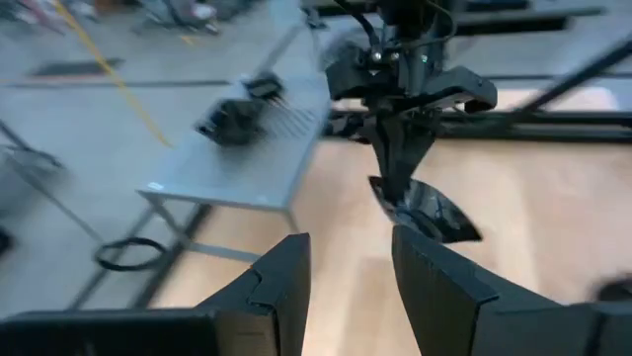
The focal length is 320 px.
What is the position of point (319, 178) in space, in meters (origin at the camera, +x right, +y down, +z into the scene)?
(0.002, -0.005, 0.612)

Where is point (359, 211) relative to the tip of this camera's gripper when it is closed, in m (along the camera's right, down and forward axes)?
(0.059, 0.031, 0.430)

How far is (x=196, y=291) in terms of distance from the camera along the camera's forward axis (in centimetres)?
48.8

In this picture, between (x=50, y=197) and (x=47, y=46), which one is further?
(x=47, y=46)

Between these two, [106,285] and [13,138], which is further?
[13,138]

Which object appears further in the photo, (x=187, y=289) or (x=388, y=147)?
(x=187, y=289)

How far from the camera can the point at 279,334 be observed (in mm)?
63

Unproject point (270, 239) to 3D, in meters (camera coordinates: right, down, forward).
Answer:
(-0.081, 0.097, 0.532)

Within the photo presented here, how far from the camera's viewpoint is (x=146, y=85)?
2968 millimetres

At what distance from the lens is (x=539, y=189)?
0.499 metres

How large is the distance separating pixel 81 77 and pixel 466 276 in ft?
14.456

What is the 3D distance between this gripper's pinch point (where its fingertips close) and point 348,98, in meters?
0.225

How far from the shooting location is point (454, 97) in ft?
0.873

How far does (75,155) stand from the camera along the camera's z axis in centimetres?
239.3

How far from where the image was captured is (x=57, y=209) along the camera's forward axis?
2012 mm

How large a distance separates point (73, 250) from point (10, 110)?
250.4 centimetres

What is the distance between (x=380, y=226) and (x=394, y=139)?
0.756 feet

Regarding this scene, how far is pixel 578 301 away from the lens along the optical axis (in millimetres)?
379

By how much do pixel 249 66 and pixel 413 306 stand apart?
3005 mm

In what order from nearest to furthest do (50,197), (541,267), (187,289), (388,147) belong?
(388,147) → (541,267) → (187,289) → (50,197)

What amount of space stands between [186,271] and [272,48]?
285.9cm

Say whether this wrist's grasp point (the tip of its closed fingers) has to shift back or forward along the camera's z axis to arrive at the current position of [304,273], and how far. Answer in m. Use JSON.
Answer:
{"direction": "back", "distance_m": 0.022}

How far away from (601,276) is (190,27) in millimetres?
4261

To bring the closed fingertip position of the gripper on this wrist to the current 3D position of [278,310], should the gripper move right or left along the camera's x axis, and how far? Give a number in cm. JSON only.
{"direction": "left", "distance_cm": 1.8}

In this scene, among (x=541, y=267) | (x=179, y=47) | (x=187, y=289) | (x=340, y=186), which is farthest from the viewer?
(x=179, y=47)

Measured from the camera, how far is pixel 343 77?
292 millimetres

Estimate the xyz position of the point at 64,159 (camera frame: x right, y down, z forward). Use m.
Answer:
(-1.909, -0.162, 2.376)
